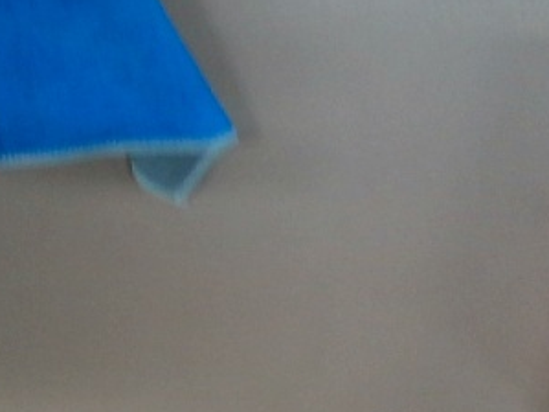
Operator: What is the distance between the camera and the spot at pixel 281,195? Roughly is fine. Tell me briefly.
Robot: Roughly 45 centimeters.
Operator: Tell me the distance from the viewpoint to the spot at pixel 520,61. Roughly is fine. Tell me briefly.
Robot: Maybe 43 centimeters.
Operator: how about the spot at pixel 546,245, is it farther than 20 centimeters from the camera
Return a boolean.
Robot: true
